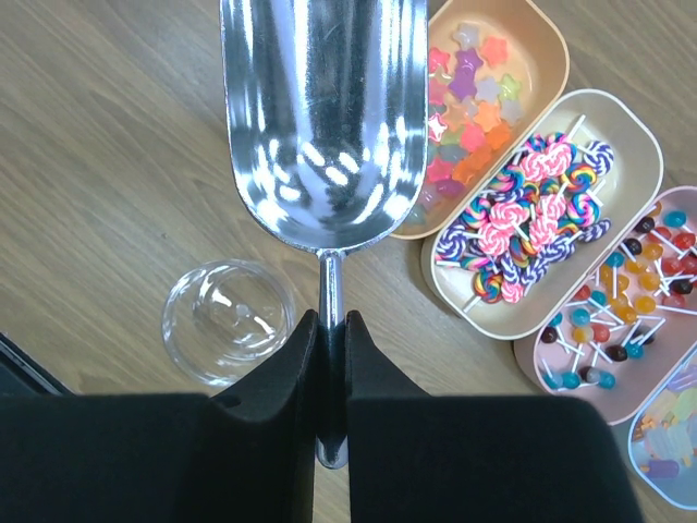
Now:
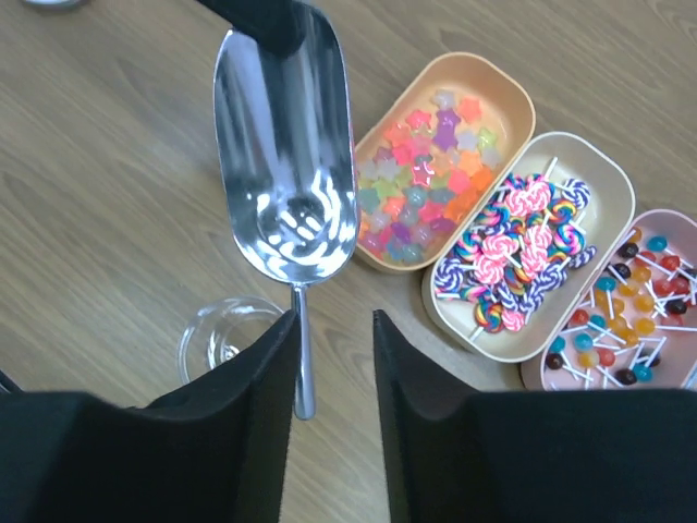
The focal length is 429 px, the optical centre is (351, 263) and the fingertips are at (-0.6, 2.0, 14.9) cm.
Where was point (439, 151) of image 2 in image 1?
[454, 101]
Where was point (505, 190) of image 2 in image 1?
[523, 151]
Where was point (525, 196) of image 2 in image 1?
[543, 160]
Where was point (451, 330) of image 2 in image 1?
[445, 301]
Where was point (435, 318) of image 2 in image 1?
[431, 285]
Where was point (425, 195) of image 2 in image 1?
[434, 151]
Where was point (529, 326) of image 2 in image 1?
[528, 298]
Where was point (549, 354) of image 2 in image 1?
[544, 329]
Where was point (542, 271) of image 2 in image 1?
[550, 244]
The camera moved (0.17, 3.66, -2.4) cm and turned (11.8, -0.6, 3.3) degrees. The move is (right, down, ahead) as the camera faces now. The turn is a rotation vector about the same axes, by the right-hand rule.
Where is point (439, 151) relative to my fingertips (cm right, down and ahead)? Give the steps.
In image 1: (454, 101)
Lens distortion: small
Corrected for the turn = (454, 101) rotated by (-11.8, 0.6, -3.3) degrees = (446, 190)
Parallax in y = 190 - 151 = 39 px
Pixels from centre = 190 - 263 = -73 px
Depth = (focal length * move down - pixels from centre * move ahead) / parallax = (429 * 3.66 - (-73) * (-2.4)) / 39 = (1570.14 - 175.2) / 39 = 1394.94 / 39 = 35.8 cm
Right of the camera = (x - centre x) * depth / focal length = (439 - 351) * 35.8 / 429 = 7.3 cm
Down from the camera = (y - centre y) * depth / focal length = (151 - 263) * 35.8 / 429 = -9.3 cm
From the fingertips = (right, down, depth) - fingertips = (7.3, -9.3, 35.8) - (-0.6, 2.0, 14.9) = (7.9, -11.3, 20.9) cm
Is that point where the fingertips would close? no
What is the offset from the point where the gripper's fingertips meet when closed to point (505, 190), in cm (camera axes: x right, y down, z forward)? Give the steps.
In image 1: (523, 151)
Lens distortion: small
Corrected for the turn = (523, 151) rotated by (-11.8, 0.6, -3.3) degrees = (518, 232)
Parallax in y = 232 - 190 = 42 px
Pixels from centre = 232 - 263 = -31 px
Depth = (focal length * move down - pixels from centre * move ahead) / parallax = (429 * 3.66 - (-31) * (-2.4)) / 42 = (1570.14 - 74.4) / 42 = 1495.74 / 42 = 35.6 cm
Right of the camera: about 12.9 cm
Down from the camera: about -6.2 cm
From the fingertips = (right, down, depth) - fingertips = (12.9, -6.2, 35.6) - (-0.6, 2.0, 14.9) = (13.5, -8.2, 20.7) cm
Is that point where the fingertips would close? no
